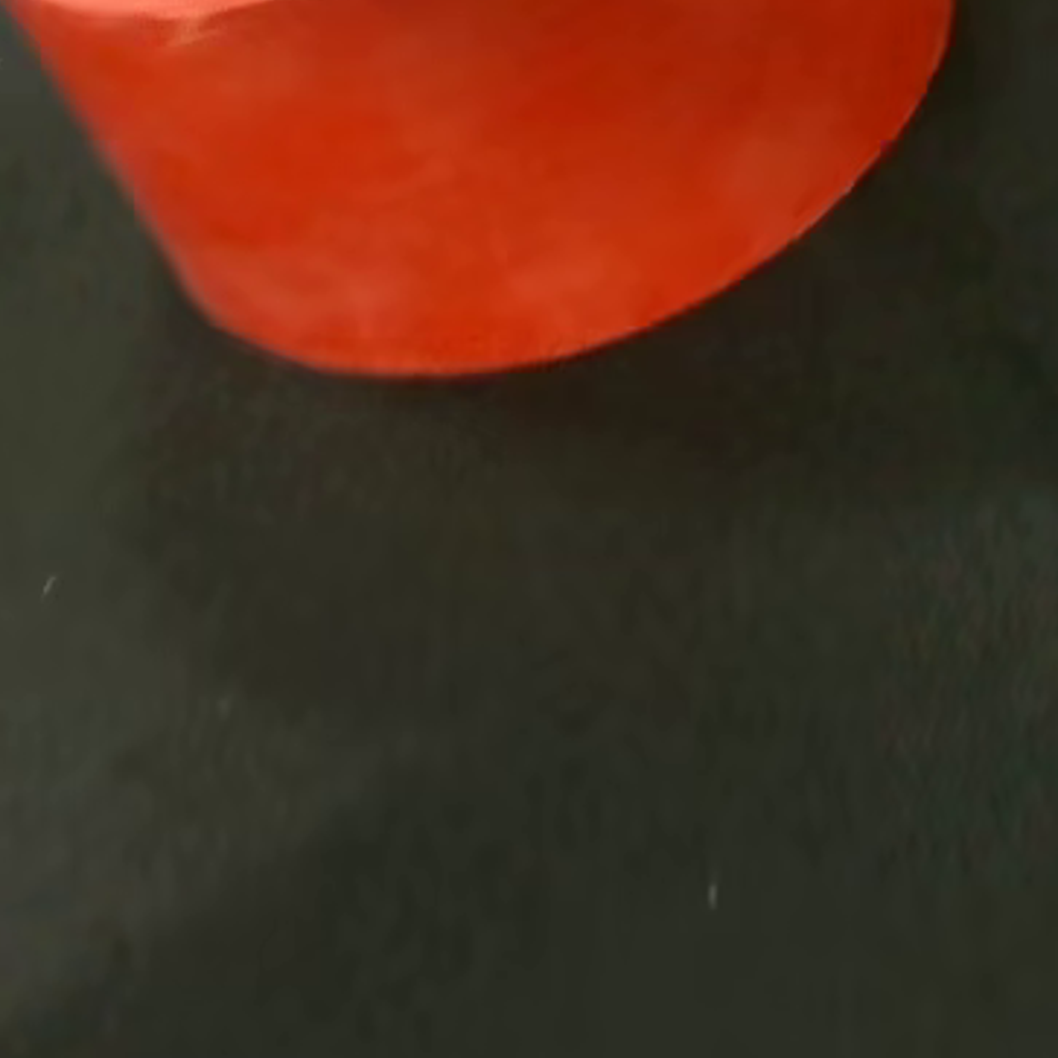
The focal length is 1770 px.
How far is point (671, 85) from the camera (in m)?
0.16
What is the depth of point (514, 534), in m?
0.17
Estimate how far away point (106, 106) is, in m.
0.17
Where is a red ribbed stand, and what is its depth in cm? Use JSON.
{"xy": [491, 144], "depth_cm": 15.9}
